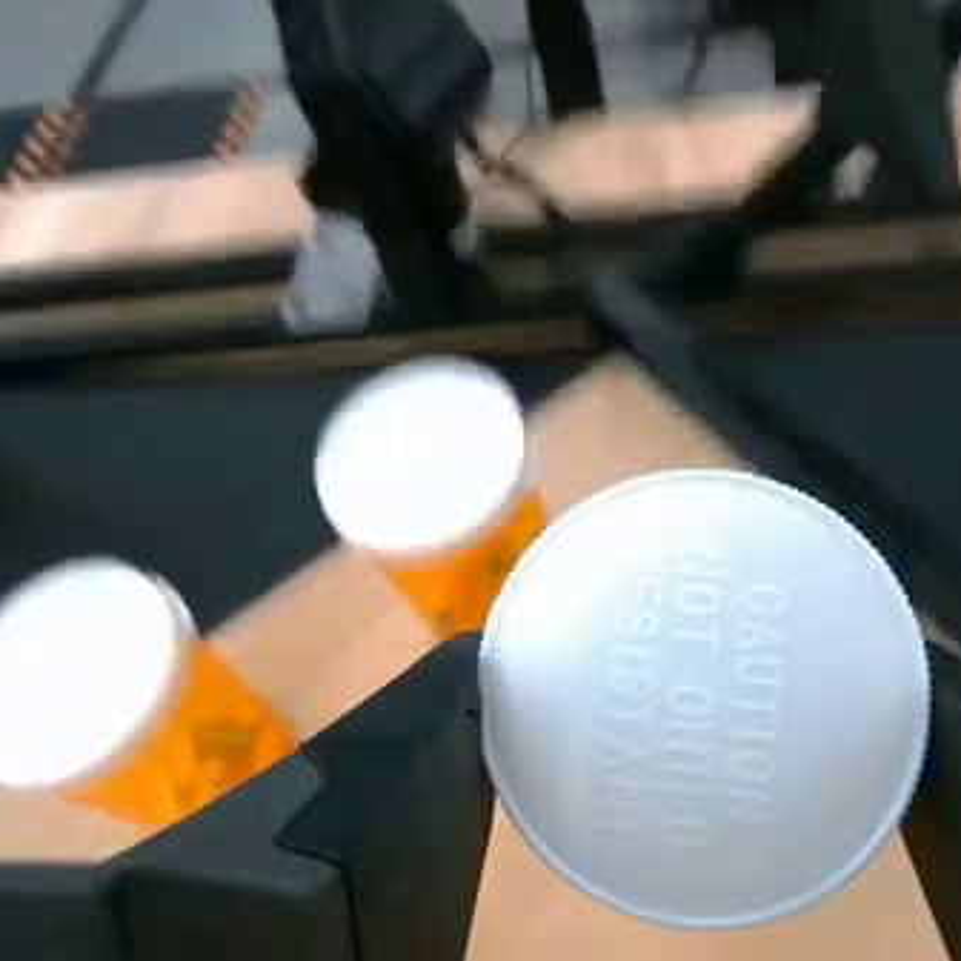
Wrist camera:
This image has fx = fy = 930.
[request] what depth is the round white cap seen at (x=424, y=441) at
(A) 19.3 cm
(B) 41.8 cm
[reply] (A) 19.3 cm
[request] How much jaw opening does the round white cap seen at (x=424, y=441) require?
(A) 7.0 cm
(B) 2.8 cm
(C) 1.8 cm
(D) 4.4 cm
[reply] (D) 4.4 cm
